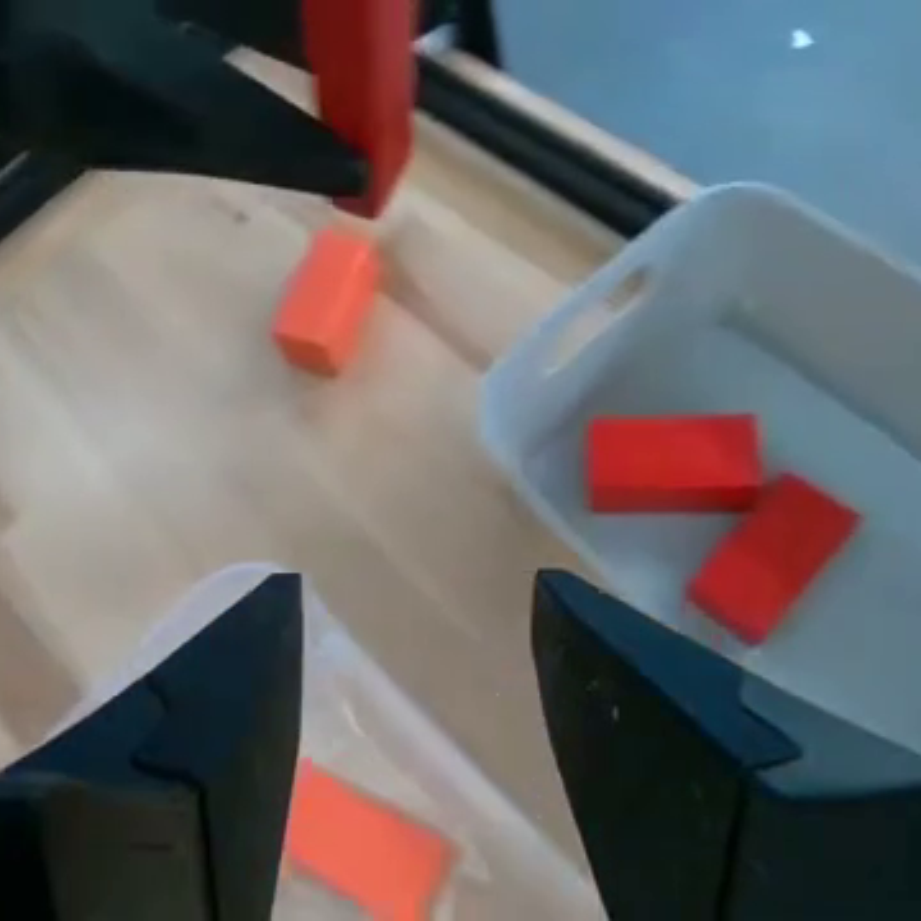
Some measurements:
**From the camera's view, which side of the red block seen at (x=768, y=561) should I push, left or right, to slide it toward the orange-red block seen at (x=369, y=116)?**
Right.

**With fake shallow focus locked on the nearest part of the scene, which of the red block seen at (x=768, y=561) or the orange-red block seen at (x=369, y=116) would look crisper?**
The orange-red block.

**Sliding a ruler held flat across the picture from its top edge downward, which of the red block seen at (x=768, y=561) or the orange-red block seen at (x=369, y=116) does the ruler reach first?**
The orange-red block.

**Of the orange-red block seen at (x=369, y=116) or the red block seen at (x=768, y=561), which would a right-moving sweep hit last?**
The red block.

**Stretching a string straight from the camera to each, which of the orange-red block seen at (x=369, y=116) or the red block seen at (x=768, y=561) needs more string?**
The red block.

